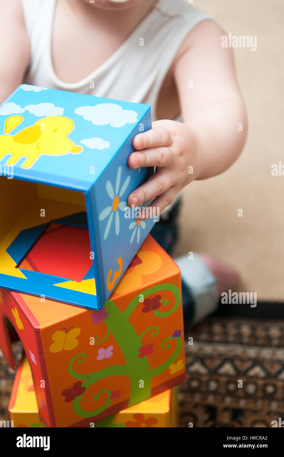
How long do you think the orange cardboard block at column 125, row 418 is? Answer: 15.0 cm.
